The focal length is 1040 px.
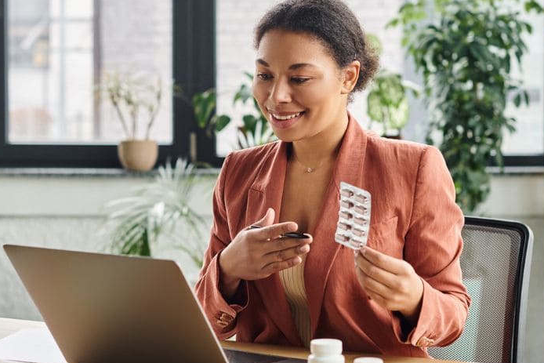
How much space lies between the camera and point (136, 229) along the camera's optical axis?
3682mm

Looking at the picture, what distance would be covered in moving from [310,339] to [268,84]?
1.61 feet

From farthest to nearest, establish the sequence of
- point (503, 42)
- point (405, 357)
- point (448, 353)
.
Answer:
point (503, 42) → point (448, 353) → point (405, 357)

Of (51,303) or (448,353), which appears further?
(448,353)

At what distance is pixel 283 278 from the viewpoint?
6.42 feet

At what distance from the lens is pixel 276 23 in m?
2.05

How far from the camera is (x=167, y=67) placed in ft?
13.8

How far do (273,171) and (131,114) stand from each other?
2.13 metres

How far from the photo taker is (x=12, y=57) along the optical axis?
423cm

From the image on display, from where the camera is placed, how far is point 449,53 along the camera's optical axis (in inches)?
145

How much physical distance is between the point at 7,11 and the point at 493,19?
6.32ft

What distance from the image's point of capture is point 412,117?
4185mm

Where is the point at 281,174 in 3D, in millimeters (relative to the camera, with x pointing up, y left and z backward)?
(14, -18, -2055)

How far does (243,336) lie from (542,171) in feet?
7.65

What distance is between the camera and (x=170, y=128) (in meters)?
4.23

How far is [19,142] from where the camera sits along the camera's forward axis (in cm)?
423

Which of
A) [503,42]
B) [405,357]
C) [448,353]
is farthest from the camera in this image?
[503,42]

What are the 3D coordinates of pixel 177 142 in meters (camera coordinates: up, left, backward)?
(0.16, 0.38, -4.21)

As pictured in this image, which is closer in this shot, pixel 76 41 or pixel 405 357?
pixel 405 357

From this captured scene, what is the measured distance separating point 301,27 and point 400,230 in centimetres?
43

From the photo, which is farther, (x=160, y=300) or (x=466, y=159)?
(x=466, y=159)

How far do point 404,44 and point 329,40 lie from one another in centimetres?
186

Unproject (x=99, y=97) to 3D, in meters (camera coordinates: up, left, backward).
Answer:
(0.34, 0.70, -4.22)
